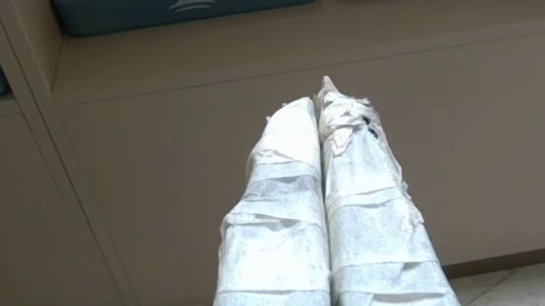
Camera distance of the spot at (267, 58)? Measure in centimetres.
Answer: 55 centimeters
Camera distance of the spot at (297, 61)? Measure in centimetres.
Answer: 55 centimeters
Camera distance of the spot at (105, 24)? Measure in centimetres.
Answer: 59 centimeters
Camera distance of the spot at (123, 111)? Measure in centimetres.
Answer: 56 centimeters
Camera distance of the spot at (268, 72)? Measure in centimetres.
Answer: 55 centimeters
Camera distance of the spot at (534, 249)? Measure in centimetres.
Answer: 80 centimeters
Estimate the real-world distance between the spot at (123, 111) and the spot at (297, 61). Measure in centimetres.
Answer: 16 centimeters
